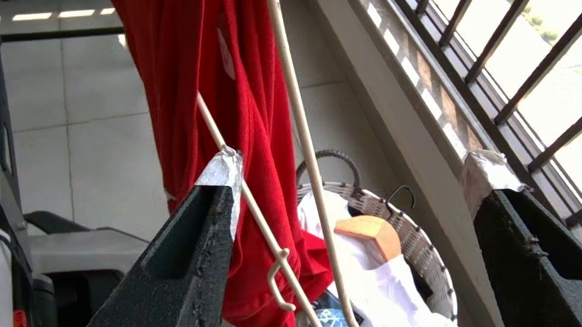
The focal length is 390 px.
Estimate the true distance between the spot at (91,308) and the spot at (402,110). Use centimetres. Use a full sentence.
The actual distance between the spot at (91,308) and the spot at (402,110) is close to 84.0 cm.
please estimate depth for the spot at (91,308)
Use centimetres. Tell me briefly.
The spot at (91,308) sits 65.5 cm from the camera.
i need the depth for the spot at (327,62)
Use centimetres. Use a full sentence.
The distance from the camera to the spot at (327,62) is 141.1 cm.
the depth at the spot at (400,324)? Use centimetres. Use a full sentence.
In camera coordinates, the spot at (400,324) has a depth of 55.9 cm.
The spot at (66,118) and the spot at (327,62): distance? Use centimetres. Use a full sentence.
The real-world distance between the spot at (66,118) and the spot at (327,62) is approximately 84.2 cm.
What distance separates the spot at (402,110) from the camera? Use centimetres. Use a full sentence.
The camera's distance to the spot at (402,110) comes out to 105.6 cm.
